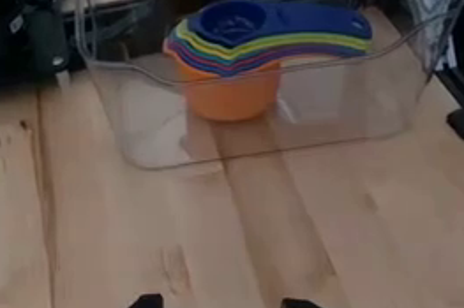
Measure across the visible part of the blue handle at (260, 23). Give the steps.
Physical size ≈ 13.3 cm
Endpoints: (189, 23), (367, 23)
Size in pixels = 367 − 189 = 178 px
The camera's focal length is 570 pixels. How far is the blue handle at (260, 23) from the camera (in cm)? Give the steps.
Depth = focal length × physical size ÷ size in pixels = 570 × 13.3 ÷ 178 = 42.6 cm
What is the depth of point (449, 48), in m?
0.496
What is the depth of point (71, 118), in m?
0.497
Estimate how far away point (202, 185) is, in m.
0.430
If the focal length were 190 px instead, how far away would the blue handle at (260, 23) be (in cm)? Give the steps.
Depth = focal length × physical size ÷ size in pixels = 190 × 13.3 ÷ 178 = 14.2 cm
